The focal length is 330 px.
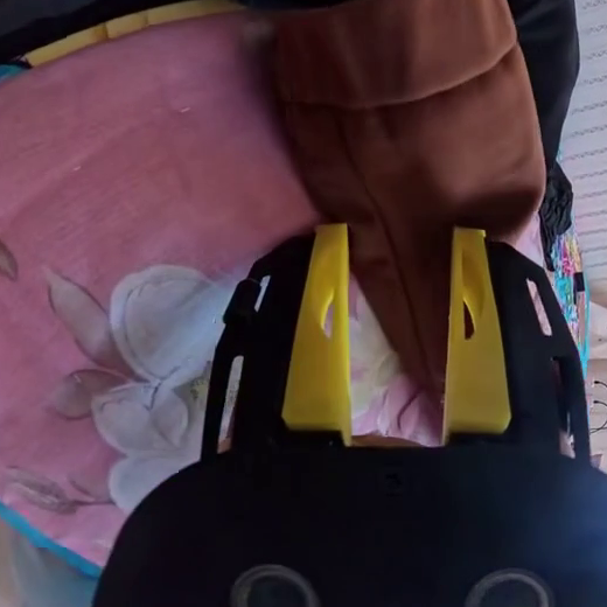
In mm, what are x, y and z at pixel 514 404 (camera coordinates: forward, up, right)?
(61, -24, 43)

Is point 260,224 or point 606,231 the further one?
point 606,231

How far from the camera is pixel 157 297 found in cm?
13.8

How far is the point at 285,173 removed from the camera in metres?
0.17

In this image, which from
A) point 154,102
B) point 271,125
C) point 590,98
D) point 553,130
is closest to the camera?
point 154,102

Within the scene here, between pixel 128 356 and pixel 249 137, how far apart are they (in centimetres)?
11.6

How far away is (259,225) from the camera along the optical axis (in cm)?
16.3

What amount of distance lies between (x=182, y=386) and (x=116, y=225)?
0.235ft

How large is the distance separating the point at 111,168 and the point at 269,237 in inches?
3.17

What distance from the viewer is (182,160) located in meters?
0.14

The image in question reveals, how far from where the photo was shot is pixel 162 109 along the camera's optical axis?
0.13 meters

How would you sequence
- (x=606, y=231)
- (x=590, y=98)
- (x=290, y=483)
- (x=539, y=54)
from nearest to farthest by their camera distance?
1. (x=290, y=483)
2. (x=539, y=54)
3. (x=590, y=98)
4. (x=606, y=231)

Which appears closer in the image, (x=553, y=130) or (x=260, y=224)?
(x=260, y=224)

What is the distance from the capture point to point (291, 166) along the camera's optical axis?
0.17 metres

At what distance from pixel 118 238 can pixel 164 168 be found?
36 mm

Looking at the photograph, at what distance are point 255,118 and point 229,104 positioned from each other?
0.01m

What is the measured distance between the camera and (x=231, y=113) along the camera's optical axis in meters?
0.15

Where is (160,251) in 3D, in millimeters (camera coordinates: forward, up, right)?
(138, 19, -62)

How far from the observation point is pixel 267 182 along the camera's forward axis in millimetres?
162

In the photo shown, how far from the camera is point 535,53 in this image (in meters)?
0.19

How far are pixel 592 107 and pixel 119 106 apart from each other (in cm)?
208.7

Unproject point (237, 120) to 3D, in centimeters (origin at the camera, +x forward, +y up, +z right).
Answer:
(15.0, 8.8, -3.8)

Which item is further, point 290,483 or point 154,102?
point 154,102
